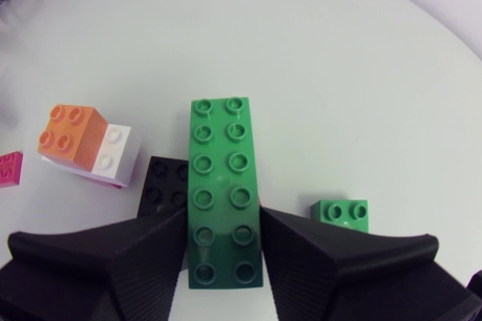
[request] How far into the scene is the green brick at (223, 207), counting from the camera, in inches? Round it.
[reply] 4
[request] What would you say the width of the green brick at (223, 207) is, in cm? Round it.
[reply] 3
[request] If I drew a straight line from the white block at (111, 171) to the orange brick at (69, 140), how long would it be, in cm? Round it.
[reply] 3
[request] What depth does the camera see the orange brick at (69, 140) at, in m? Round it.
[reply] 0.10
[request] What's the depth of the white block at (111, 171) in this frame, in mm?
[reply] 118
